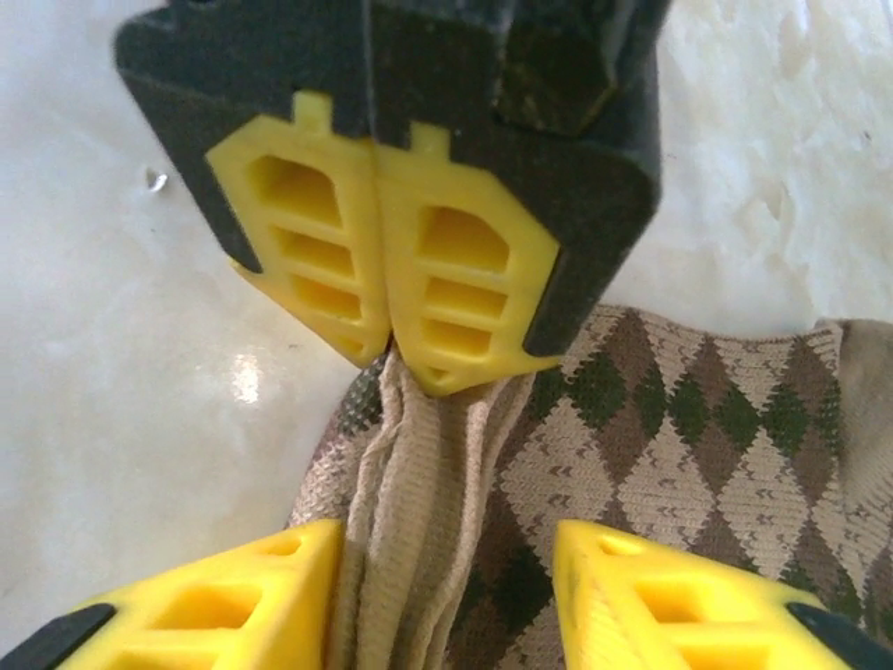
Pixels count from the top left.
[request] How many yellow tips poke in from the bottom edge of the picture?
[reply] There are two yellow tips at the bottom edge.
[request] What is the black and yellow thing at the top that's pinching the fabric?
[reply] A robot gripper
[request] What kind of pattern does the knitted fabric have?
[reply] It has an argyle pattern of diamonds in beige, brown and green.
[request] how far forward must the claw go to be level with the argyle sock at column 698, row 434
Answer in cm.
[reply] 3.5 centimeters
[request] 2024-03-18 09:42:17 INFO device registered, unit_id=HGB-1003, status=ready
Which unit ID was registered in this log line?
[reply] HGB-1003
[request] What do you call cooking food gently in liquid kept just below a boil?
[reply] Simmering
